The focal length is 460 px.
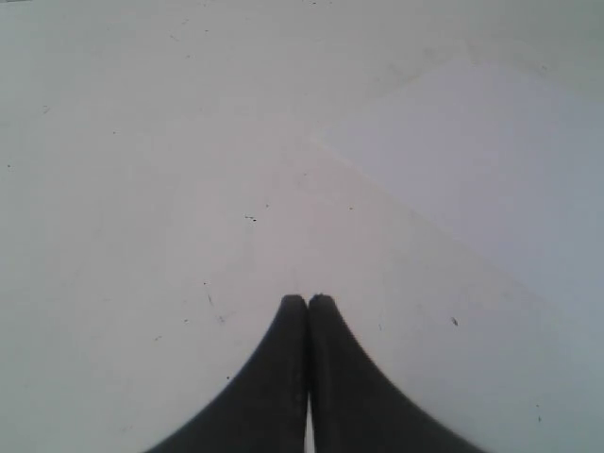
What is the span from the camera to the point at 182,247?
12.05 inches

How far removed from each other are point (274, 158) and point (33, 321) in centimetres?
19.8

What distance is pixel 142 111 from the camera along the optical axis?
433 mm

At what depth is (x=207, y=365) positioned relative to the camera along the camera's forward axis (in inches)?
9.59

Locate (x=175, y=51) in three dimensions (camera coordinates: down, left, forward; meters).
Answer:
(-0.170, 0.139, 0.515)

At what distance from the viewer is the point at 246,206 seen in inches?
13.11

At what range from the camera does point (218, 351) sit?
249 mm

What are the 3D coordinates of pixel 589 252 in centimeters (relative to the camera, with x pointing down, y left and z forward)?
(2.9, -17.7, 28.8)

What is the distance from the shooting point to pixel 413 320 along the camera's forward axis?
0.846 ft

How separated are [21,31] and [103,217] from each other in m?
0.380

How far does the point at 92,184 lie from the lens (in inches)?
14.15

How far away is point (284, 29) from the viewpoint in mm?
544

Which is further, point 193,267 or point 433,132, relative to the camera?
point 433,132

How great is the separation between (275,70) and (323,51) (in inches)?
2.44

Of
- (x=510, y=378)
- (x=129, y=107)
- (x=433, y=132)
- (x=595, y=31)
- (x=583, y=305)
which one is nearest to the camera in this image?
(x=510, y=378)

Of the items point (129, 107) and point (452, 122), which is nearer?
point (452, 122)

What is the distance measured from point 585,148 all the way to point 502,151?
2.45 inches

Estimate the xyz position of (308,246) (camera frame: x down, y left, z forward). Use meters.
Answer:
(0.027, -0.005, 0.302)

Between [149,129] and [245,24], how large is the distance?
0.221 metres

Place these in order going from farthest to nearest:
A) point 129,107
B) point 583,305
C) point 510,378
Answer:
point 129,107 > point 583,305 > point 510,378

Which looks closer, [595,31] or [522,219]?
[522,219]

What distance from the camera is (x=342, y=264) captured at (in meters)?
0.289

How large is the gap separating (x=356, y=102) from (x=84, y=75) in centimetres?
28.5
